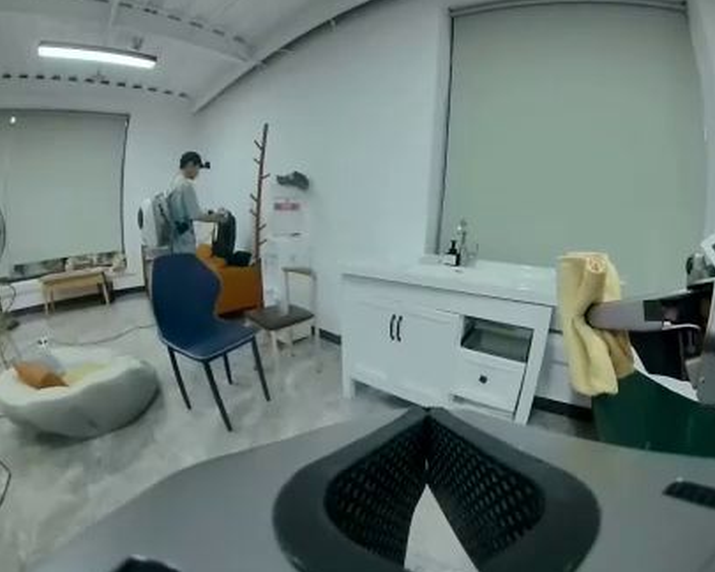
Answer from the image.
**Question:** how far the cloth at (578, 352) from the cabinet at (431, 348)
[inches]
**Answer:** About 36.8 in.

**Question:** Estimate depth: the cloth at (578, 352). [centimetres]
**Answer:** About 20.6 cm.

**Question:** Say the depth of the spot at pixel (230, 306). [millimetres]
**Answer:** About 2609 mm.

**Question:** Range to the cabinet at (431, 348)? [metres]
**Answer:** About 1.113 m.

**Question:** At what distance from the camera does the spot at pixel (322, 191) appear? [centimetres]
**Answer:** About 207.5 cm.

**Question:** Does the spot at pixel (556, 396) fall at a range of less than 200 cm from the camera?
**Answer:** Yep.

